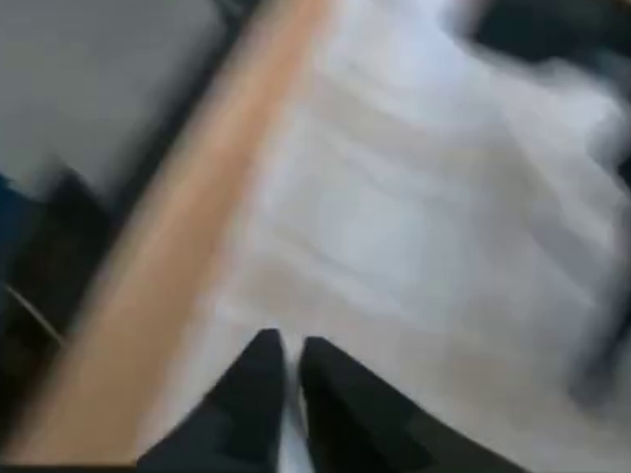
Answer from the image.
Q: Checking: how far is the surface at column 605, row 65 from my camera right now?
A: Approx. 5.0 inches
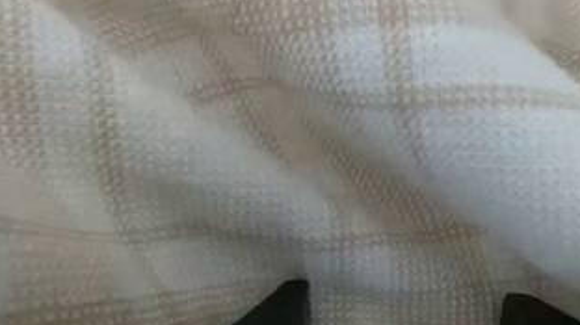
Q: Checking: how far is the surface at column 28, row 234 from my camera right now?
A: Approx. 3.3 inches
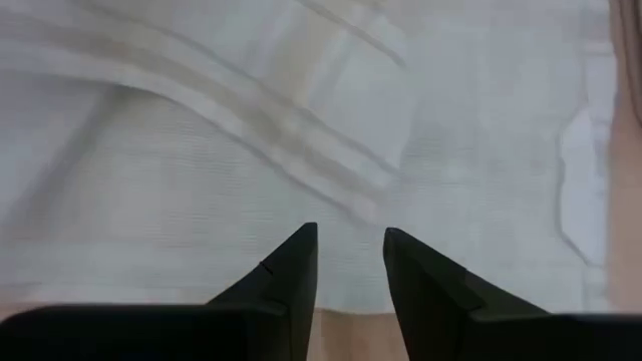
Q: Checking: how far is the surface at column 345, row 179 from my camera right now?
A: Approx. 6.1 inches
